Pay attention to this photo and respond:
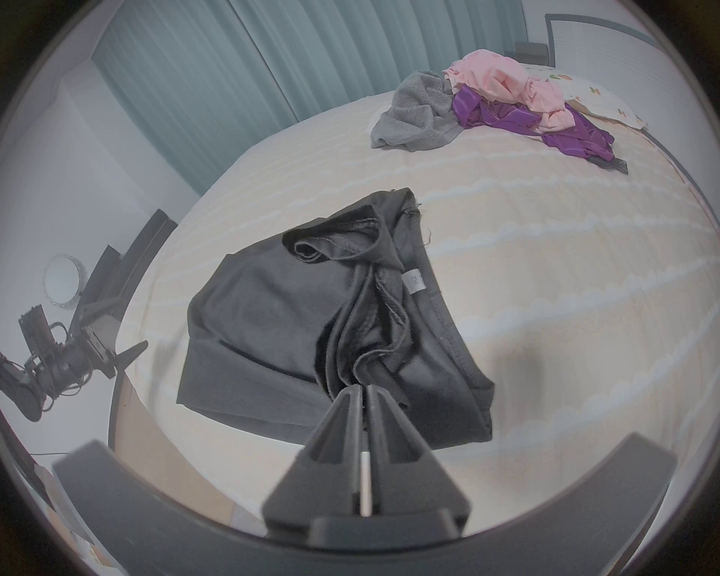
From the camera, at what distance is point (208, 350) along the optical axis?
17.1 centimetres

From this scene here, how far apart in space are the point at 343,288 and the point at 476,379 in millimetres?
109

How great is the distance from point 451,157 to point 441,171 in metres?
0.04

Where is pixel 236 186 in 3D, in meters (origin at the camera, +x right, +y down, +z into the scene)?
(-0.416, -0.340, 0.540)

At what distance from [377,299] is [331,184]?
0.784 feet

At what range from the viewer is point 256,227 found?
0.990ft

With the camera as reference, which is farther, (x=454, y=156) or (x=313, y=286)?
(x=454, y=156)

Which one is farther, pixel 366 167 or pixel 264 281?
pixel 366 167

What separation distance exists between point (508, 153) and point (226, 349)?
16.81 inches

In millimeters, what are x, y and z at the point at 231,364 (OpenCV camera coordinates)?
(-121, 71, 156)

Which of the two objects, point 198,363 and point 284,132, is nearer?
point 198,363

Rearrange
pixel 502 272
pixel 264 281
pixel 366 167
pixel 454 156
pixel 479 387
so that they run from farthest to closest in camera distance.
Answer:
pixel 366 167
pixel 454 156
pixel 264 281
pixel 502 272
pixel 479 387

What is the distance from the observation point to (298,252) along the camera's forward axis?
170 mm

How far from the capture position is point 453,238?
16.3 centimetres

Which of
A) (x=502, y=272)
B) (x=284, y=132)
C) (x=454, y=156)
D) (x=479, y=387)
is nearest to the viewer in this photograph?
(x=479, y=387)

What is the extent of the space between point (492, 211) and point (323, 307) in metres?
0.18

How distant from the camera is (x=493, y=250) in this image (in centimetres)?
14.4

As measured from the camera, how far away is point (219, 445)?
13.1 centimetres

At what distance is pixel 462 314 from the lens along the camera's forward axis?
0.13 metres

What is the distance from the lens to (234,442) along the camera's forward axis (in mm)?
130

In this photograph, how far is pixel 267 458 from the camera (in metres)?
0.12

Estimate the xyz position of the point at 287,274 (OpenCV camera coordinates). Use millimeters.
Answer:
(-63, -12, 165)

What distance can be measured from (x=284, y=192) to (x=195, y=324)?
0.910 ft
